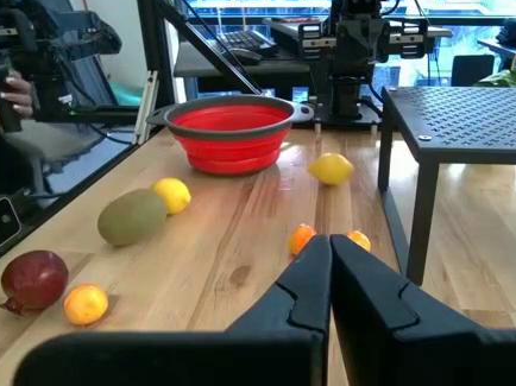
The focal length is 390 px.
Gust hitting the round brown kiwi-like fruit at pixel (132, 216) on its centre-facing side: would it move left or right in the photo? left
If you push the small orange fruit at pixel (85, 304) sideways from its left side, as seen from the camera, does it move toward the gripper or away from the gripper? toward the gripper
